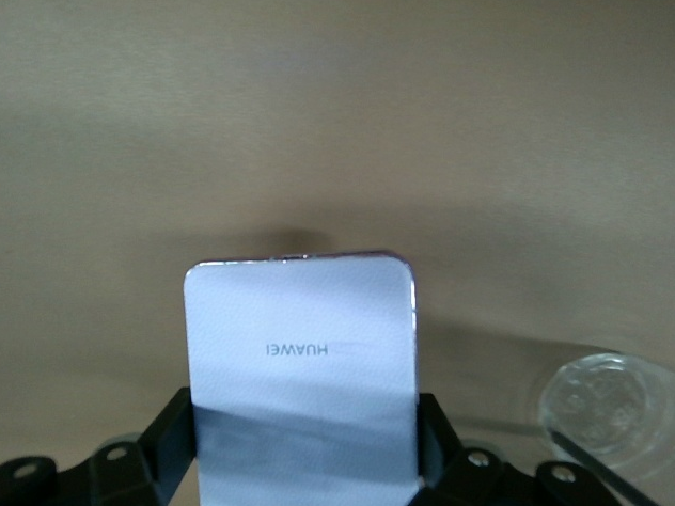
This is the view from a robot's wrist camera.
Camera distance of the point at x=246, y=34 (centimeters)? The depth is 16.6 cm.
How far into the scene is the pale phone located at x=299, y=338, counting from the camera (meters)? It's roughly 0.132 m from the lens.
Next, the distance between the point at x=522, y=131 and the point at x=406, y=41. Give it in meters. Somewhere around 0.062 m.
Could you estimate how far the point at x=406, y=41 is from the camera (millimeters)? The point at x=406, y=41 sits about 168 mm away.
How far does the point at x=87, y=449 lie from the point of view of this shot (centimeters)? The depth is 20.2 cm.
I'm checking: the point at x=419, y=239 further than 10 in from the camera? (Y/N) N
